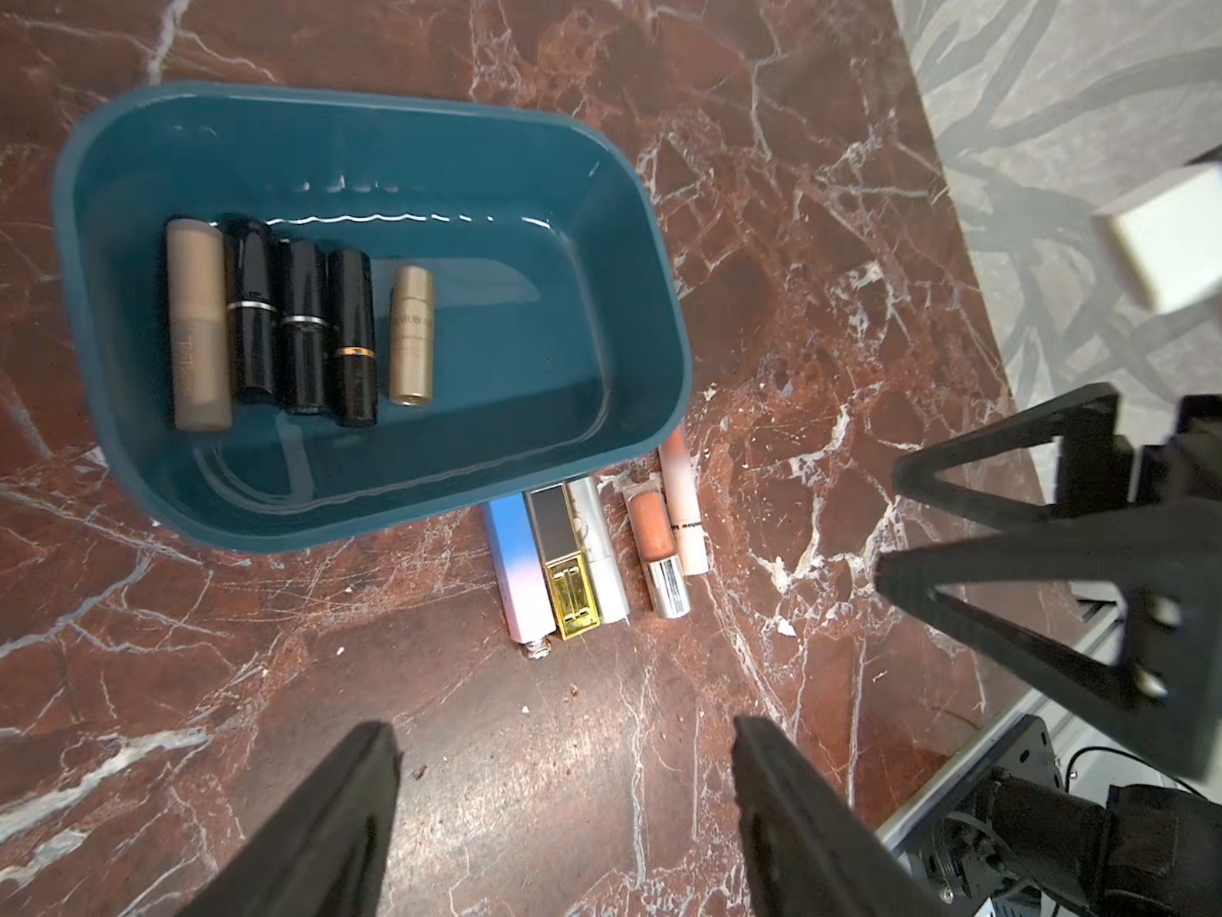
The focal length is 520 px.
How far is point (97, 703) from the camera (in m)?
0.201
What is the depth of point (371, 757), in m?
0.085
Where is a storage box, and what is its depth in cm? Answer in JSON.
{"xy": [508, 371], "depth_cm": 29.6}
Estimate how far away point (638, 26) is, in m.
0.388
